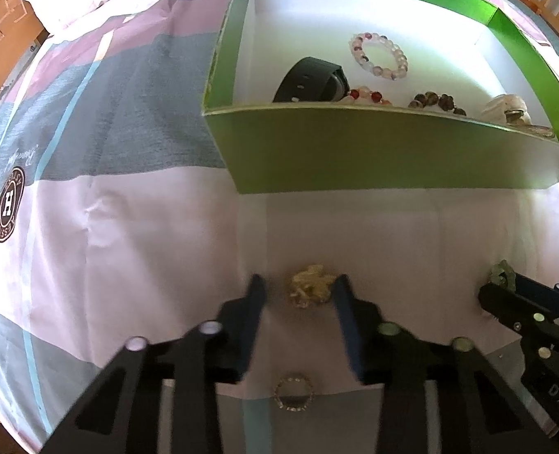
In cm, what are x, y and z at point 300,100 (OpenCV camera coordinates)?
(0.8, -5.2, 9.5)

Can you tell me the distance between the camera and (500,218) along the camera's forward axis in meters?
0.131

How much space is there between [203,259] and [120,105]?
153 mm

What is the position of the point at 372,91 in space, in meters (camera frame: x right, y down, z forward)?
(0.066, -0.097, 0.154)

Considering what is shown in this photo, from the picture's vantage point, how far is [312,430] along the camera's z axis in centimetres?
10.6

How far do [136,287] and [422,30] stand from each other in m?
0.347

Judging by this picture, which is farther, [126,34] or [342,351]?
[126,34]

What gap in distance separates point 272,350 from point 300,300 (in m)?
0.031

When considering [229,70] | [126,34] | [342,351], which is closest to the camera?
[229,70]

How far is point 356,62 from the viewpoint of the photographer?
0.164 metres

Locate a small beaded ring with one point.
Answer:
[293,393]

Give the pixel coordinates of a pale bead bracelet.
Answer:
(378, 54)

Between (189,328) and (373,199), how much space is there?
12.5cm

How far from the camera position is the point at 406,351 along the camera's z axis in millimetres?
65

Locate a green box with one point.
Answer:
(339, 148)

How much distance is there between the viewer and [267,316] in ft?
0.406

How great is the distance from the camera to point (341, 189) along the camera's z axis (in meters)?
0.138

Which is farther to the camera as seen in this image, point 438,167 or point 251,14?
point 251,14

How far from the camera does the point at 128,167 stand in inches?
5.78

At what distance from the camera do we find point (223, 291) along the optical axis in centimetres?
12.7

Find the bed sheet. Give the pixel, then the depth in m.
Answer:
(133,243), 0.134 m

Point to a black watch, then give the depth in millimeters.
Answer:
(310, 81), 97 millimeters
